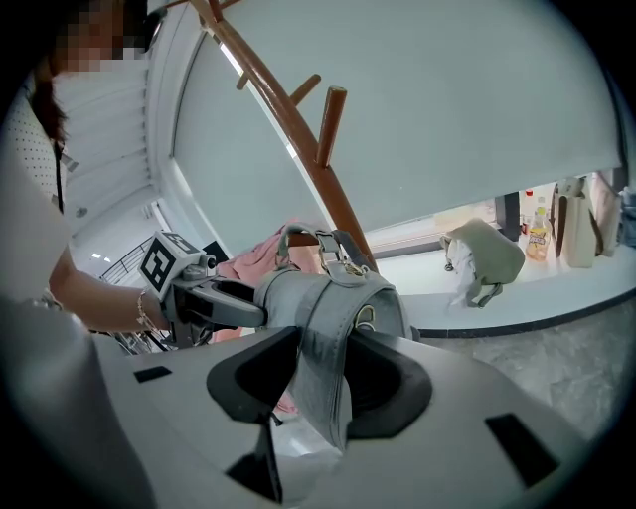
The image puts the spot at [417, 253] at a depth of 0.734m.
The spot at [412, 234] and the peg at [331, 125] are 0.917m apart.
The real-world distance between the spot at [429, 254] and the spot at [194, 164] is approximately 2.199m.
